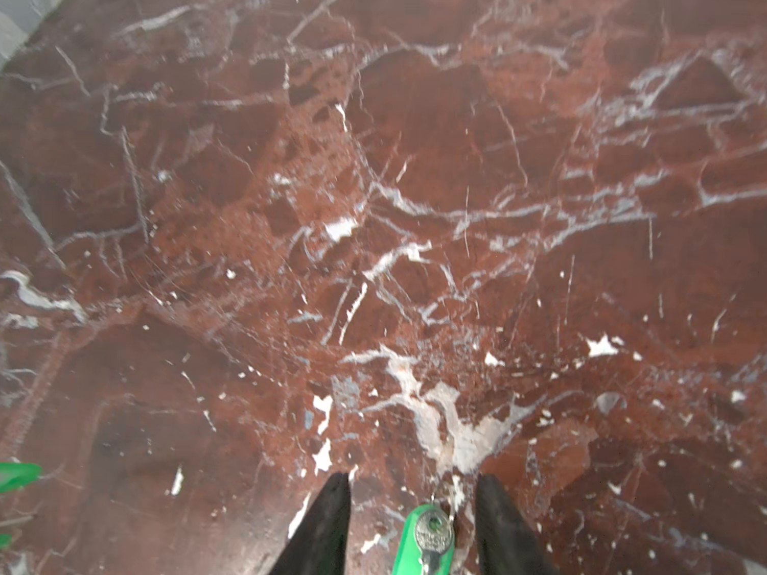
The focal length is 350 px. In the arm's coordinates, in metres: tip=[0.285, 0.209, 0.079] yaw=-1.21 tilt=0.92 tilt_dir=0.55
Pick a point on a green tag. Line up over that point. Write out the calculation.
Green tag: at (407, 566)
Going straight down, the gripper lands at: (441, 477)
Error right in the picture ~ -0.016 m
Error up in the picture ~ -0.031 m
Picture right, in the arm's axes = (cos(yaw), sin(yaw)) = (cos(-1.21), sin(-1.21)) = (0.353, -0.936)
Picture up, in the arm's axes = (-sin(yaw), cos(yaw)) = (0.936, 0.353)
Move = error right * picture right + error up * picture up = -0.016 * (0.353, -0.936) + (-0.031) * (0.936, 0.353) = (-0.035, 0.004) m
Goal = tip + move = (0.285, 0.209) + (-0.035, 0.004) = (0.250, 0.213) m
Distance to move = sqrt((-0.035)**2 + 0.004**2) = 0.035 m
Lined up to begin with (within 0.02 m)? 0.035 >= 0.02, so no
